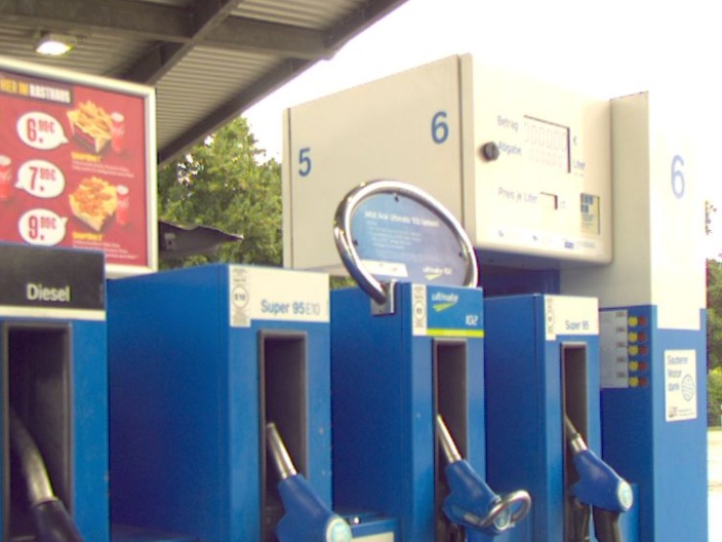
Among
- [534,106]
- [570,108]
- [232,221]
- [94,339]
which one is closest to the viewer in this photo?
[94,339]

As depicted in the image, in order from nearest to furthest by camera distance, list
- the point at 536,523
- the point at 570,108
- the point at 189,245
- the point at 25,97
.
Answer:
1. the point at 25,97
2. the point at 189,245
3. the point at 570,108
4. the point at 536,523

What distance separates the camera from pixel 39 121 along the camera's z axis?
4.74 ft

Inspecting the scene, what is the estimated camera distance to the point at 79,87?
1.40 meters

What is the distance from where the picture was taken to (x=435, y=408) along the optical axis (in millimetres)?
2102

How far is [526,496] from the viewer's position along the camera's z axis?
14.1 m

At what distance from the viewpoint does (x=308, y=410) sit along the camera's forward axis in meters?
2.00

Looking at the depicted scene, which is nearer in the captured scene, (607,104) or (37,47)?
(37,47)

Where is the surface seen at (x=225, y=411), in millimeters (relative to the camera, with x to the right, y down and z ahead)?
(-267, 262, 1959)

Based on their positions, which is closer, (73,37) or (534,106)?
(73,37)

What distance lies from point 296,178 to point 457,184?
424 mm

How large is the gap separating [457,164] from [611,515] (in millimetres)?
10826

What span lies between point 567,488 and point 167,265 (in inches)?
583

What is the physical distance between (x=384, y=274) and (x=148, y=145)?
439 mm

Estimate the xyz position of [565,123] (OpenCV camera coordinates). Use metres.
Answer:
(0.41, -0.28, 2.20)

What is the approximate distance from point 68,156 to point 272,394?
63 centimetres

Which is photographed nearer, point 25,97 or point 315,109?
point 25,97

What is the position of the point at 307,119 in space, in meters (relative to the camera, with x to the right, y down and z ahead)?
(-0.12, -0.32, 2.30)

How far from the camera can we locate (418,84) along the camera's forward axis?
2033 millimetres

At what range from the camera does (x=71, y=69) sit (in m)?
1.59

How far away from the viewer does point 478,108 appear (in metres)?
1.92

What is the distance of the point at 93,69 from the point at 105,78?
0.89 feet

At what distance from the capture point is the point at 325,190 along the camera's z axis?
2.23 meters
